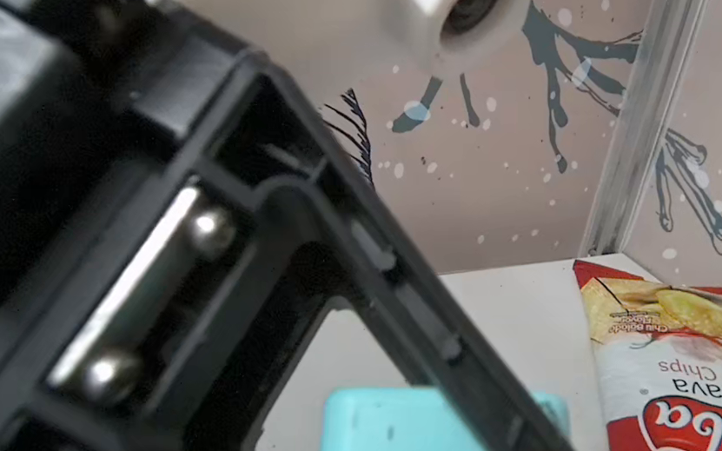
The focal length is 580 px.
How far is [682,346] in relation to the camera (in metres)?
0.44

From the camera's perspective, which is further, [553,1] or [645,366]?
[553,1]

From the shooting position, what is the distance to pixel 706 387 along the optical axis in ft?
1.30

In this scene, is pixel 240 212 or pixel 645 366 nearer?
pixel 240 212

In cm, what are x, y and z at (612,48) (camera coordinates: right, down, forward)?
(28.9, -18.8, 64.1)

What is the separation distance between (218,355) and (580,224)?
2.369 feet

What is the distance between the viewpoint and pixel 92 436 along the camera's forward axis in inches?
2.90

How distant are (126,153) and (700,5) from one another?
703 millimetres

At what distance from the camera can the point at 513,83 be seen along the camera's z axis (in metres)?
0.62

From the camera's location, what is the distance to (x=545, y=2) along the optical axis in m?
0.59

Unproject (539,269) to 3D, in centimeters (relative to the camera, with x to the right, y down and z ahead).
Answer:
(20.0, 4.6, 62.4)

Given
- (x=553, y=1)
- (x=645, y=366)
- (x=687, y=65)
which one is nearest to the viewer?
(x=645, y=366)

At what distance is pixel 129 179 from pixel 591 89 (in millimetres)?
659

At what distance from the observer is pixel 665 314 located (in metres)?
0.47

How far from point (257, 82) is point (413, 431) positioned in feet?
0.17

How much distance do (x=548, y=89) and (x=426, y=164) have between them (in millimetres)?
161

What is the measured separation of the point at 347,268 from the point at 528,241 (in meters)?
0.67

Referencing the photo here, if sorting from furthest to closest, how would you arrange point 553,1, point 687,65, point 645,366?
1. point 687,65
2. point 553,1
3. point 645,366

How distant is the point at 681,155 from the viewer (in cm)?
64.6

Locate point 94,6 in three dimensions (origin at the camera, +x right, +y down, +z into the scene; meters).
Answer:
(-0.034, -0.026, 0.082)

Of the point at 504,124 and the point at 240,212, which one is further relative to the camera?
the point at 504,124

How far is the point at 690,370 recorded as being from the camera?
1.357 feet

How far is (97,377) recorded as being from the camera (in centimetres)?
7.7
